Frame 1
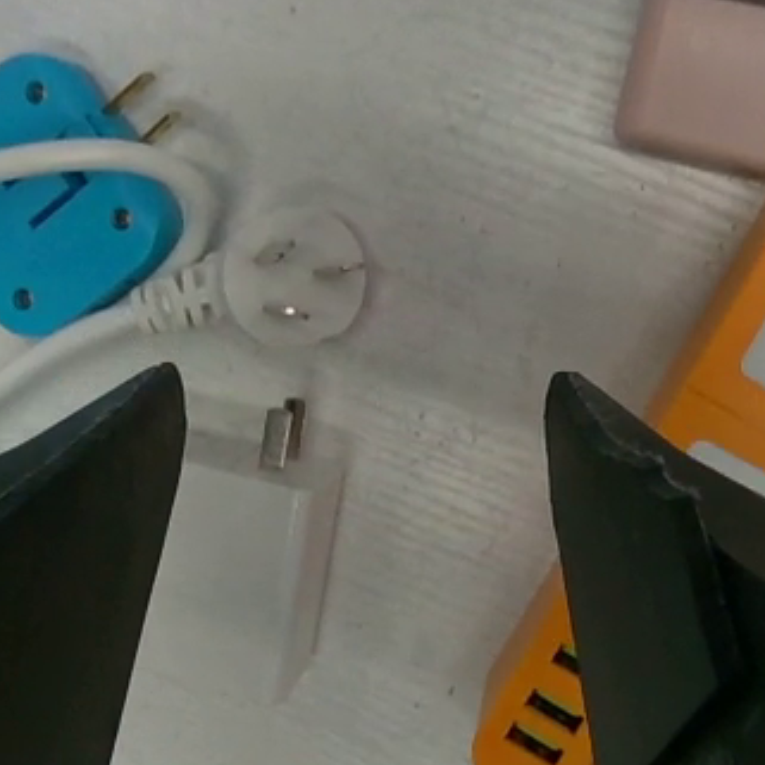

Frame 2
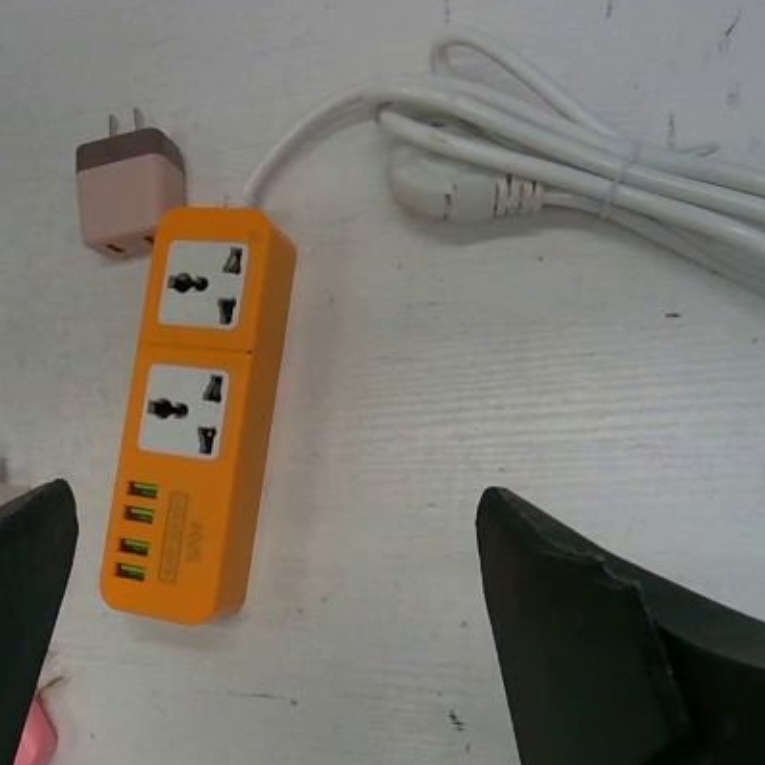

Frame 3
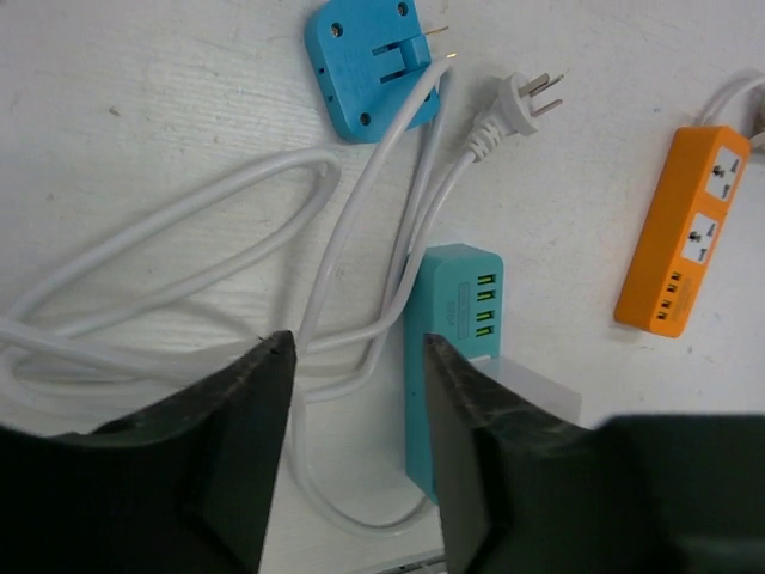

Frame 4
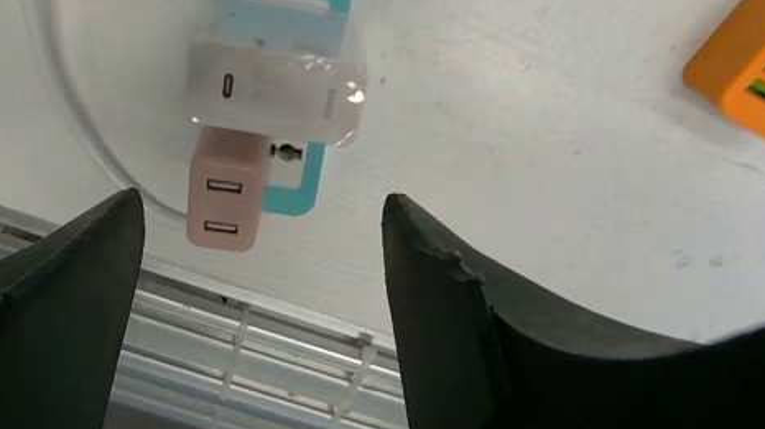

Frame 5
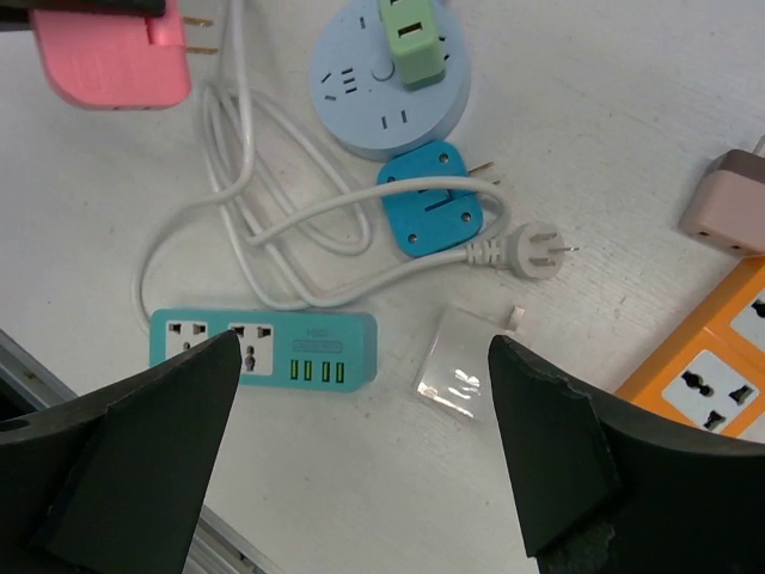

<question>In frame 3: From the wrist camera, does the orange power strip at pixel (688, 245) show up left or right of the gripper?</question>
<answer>right</answer>
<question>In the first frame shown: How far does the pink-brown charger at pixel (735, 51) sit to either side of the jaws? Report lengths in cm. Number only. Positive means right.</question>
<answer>7.5</answer>
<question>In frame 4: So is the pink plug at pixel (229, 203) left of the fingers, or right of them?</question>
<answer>left</answer>
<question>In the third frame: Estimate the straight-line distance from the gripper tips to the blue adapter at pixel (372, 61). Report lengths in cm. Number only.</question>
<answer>14.3</answer>
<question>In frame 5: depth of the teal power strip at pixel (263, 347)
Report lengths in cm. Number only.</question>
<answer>30.8</answer>
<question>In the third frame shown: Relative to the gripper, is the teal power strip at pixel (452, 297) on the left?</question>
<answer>Nope</answer>
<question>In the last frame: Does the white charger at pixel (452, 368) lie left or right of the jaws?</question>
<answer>right</answer>
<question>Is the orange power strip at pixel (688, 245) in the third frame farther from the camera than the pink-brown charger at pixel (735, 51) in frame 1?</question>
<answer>Yep</answer>
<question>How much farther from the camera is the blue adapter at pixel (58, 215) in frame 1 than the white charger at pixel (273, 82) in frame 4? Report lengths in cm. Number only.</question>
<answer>4.4</answer>
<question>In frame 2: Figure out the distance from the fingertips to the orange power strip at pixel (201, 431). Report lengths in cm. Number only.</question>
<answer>13.8</answer>
